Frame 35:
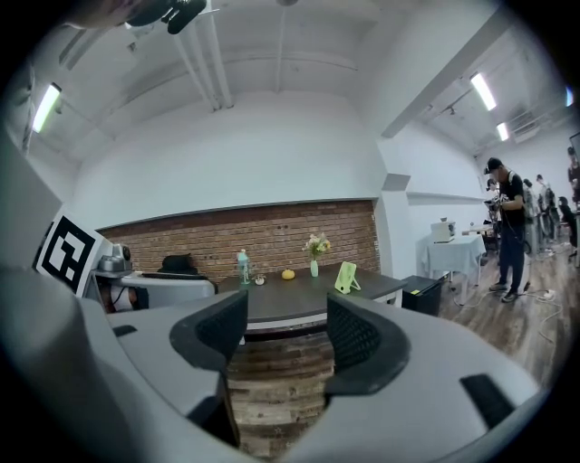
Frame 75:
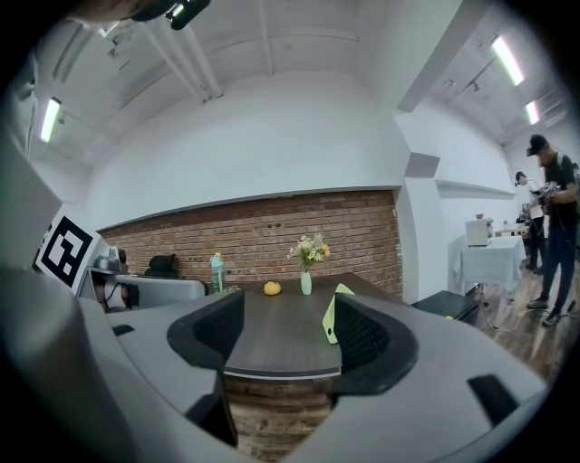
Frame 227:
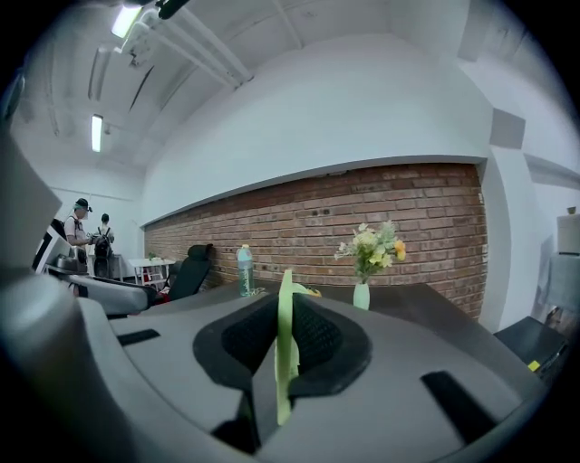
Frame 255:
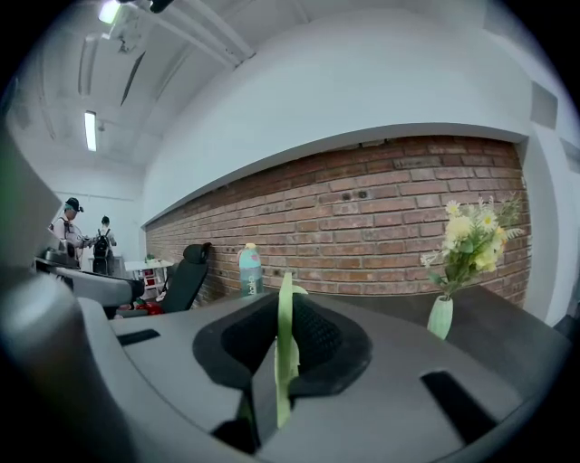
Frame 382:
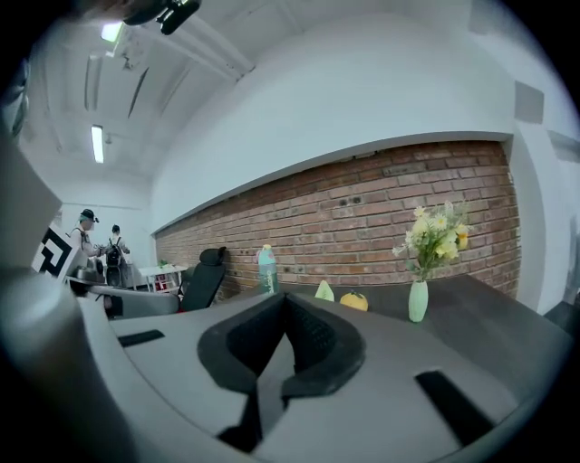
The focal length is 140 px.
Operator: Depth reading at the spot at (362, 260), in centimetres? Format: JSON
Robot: {"value_cm": 64}
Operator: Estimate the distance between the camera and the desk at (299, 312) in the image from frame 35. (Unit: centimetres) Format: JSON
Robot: {"value_cm": 53}
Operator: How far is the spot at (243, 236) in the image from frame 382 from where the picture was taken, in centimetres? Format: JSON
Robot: {"value_cm": 105}
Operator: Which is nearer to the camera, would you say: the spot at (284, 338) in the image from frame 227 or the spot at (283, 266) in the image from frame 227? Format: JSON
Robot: {"value": "spot at (284, 338) in the image from frame 227"}
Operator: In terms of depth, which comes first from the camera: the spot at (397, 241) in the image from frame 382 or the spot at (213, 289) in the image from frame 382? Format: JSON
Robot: {"value": "spot at (397, 241) in the image from frame 382"}
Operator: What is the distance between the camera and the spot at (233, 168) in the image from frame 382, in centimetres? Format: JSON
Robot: {"value_cm": 93}
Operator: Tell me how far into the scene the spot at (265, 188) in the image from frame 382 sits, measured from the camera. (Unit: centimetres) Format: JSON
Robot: {"value_cm": 95}
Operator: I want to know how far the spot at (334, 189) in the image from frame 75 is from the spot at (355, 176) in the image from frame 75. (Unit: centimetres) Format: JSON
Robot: {"value_cm": 21}
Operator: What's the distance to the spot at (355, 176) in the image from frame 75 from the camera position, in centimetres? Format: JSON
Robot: {"value_cm": 97}
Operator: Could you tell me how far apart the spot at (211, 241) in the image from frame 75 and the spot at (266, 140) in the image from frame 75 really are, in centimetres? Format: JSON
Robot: {"value_cm": 99}
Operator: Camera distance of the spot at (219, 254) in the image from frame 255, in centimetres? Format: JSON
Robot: {"value_cm": 96}
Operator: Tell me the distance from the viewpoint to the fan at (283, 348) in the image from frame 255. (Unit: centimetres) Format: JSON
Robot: {"value_cm": 9}
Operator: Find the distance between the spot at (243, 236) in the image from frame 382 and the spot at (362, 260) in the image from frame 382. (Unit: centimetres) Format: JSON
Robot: {"value_cm": 85}
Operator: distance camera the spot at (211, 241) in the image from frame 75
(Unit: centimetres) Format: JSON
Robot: {"value_cm": 111}
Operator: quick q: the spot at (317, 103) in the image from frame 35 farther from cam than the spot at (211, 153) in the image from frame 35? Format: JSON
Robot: {"value": true}
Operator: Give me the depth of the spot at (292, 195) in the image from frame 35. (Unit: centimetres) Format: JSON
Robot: {"value_cm": 128}
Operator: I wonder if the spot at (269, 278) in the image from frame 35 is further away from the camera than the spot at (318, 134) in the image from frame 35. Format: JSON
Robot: {"value": false}
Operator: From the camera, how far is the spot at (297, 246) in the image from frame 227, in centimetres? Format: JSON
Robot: {"value_cm": 87}
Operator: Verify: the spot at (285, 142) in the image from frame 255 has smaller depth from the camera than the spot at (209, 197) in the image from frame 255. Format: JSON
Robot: {"value": true}
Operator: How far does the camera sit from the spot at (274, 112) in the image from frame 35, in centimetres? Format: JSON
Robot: {"value_cm": 138}
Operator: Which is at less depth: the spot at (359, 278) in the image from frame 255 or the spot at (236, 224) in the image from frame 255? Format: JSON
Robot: {"value": "spot at (359, 278) in the image from frame 255"}
